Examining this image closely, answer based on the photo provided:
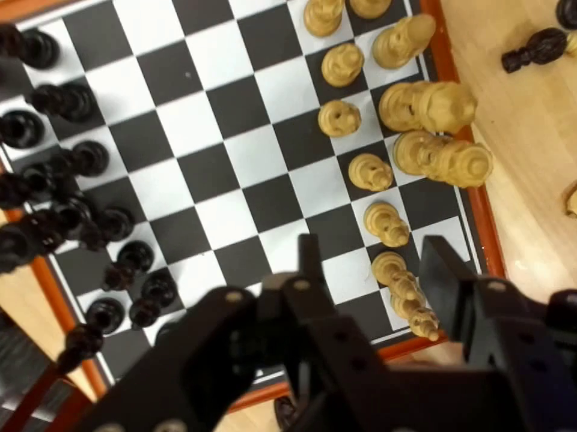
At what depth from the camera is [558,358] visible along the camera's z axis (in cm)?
8.8

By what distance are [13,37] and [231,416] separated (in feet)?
1.137

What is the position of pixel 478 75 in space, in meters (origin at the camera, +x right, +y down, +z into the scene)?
(0.155, -0.114, 0.358)

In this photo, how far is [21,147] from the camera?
1.098 feet

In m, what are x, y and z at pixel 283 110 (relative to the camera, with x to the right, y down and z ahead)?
(-0.003, -0.082, 0.341)

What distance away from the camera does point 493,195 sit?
37.9cm

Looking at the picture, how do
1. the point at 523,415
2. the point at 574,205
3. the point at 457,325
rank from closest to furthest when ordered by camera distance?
the point at 523,415, the point at 457,325, the point at 574,205

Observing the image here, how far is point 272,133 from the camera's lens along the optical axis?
34.5 centimetres

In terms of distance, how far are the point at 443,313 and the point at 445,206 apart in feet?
0.723

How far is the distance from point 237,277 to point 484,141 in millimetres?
237

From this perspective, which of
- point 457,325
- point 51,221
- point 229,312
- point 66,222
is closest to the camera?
point 229,312

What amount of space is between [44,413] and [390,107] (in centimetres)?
137.6

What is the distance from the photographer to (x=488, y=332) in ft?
0.357

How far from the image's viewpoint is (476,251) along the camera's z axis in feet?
1.206

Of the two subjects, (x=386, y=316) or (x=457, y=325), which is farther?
(x=386, y=316)

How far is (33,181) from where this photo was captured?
1.078 ft

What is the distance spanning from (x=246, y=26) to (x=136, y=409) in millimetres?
303

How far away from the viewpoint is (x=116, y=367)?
0.387m

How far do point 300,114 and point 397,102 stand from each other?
73 millimetres

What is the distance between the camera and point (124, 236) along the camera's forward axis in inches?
13.85

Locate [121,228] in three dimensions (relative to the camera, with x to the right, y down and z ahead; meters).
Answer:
(-0.130, 0.010, 0.345)

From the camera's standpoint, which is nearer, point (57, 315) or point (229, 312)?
point (229, 312)

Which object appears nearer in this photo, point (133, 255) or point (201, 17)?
point (201, 17)
